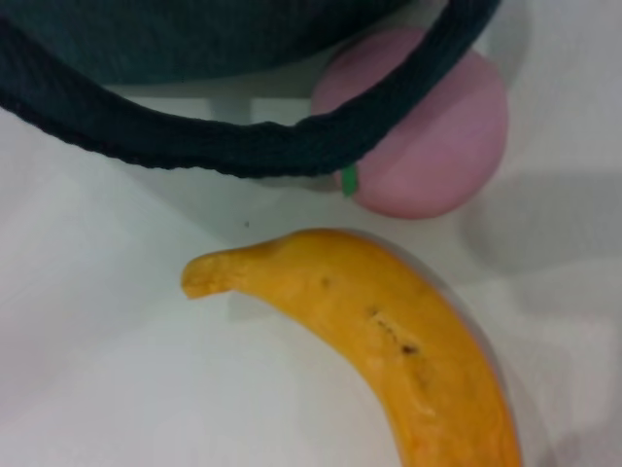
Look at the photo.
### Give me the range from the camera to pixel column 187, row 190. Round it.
22 cm

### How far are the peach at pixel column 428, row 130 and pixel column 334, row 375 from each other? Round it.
9 cm

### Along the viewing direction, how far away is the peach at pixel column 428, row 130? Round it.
18 cm

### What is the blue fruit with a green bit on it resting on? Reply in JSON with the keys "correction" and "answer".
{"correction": "The fruit with a green bit on it is pink, not blue.", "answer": "a white surface"}

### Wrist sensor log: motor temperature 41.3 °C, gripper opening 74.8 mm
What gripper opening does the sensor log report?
74.8 mm

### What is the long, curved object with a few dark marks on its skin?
It is a banana, possibly a toy one.

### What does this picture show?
A yellow-orange banana and a round pink fruit-like object lie on a white surface beside a dark fabric item with a strap.

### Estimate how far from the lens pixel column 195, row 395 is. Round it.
20 cm

